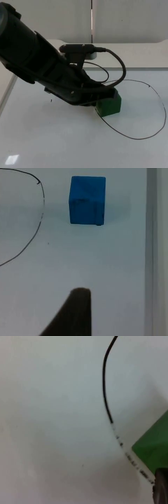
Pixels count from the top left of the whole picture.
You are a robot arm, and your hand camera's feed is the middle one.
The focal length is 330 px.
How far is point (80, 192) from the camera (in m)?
0.46
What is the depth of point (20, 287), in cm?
41.8
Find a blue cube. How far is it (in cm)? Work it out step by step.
Location: (87, 199)
Edge pixels: (85, 224), (87, 176)
Apparent size = √((87 - 85)² + (224 - 176)²) = 48 px
Actual size ≈ 6.9 cm
Depth = focal length × actual size / apparent size = 330 × 6.9 / 48 = 47.4 cm
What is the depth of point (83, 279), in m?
0.42
